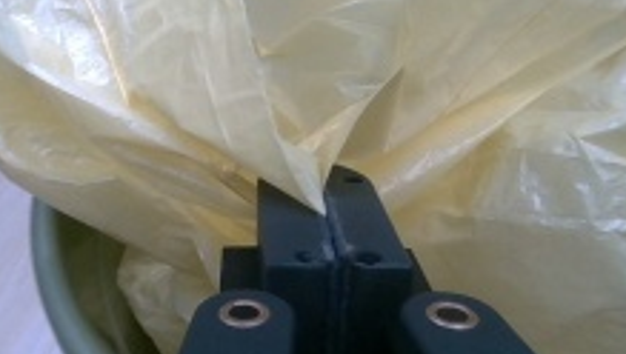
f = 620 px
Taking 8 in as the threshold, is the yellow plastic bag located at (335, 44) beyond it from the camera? No.
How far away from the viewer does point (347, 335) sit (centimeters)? The depth is 8.5 cm.
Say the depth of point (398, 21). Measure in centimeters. It's about 14.0 cm away.
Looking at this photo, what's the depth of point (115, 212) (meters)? Around 0.127 m.
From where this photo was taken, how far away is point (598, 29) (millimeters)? Roughly 139 mm from the viewpoint.
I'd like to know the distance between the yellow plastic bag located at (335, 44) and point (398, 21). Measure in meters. That's roughly 0.015 m.
